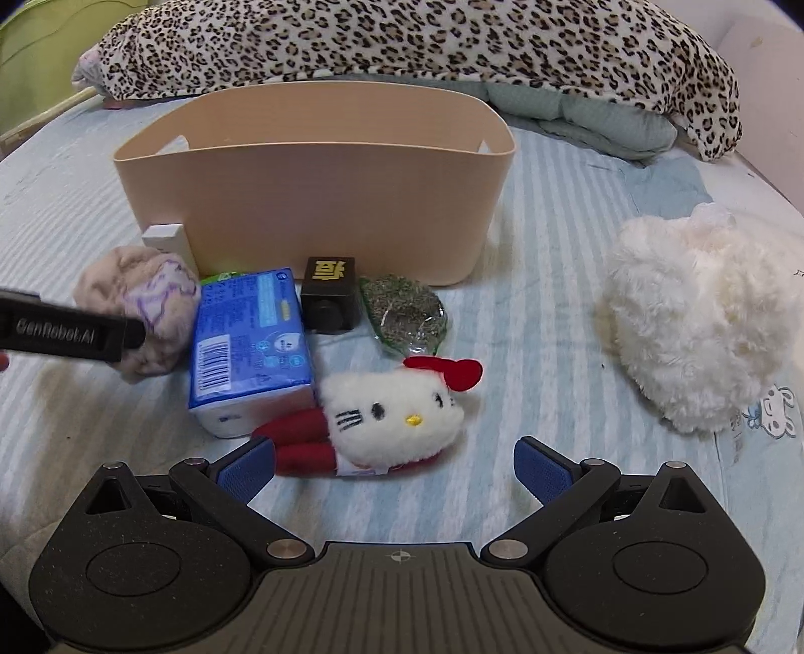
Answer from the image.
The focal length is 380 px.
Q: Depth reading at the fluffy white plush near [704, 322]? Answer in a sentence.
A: The z-distance from the camera to the fluffy white plush near [704, 322] is 7.1 in.
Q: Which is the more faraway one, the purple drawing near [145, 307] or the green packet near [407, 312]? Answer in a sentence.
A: Between the green packet near [407, 312] and the purple drawing near [145, 307], the one that lies farther from the camera is the green packet.
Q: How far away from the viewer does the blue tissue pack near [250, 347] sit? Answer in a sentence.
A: Measured from the camera, the blue tissue pack near [250, 347] is 7.4 in away.
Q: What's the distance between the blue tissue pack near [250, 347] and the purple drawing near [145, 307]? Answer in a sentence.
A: The Euclidean distance from the blue tissue pack near [250, 347] to the purple drawing near [145, 307] measures 2.8 in.
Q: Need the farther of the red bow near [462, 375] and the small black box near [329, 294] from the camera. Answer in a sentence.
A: In terms of distance to the camera, between the red bow near [462, 375] and the small black box near [329, 294] the larger belongs to the small black box.
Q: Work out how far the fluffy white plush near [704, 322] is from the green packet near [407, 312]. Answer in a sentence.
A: The straight-line distance between the fluffy white plush near [704, 322] and the green packet near [407, 312] is 7.7 in.
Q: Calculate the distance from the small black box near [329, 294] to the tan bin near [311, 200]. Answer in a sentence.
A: The direct distance between the small black box near [329, 294] and the tan bin near [311, 200] works out to 2.4 in.
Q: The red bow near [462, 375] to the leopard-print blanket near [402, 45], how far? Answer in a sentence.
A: The 3D distance between the red bow near [462, 375] and the leopard-print blanket near [402, 45] comes to 23.5 in.
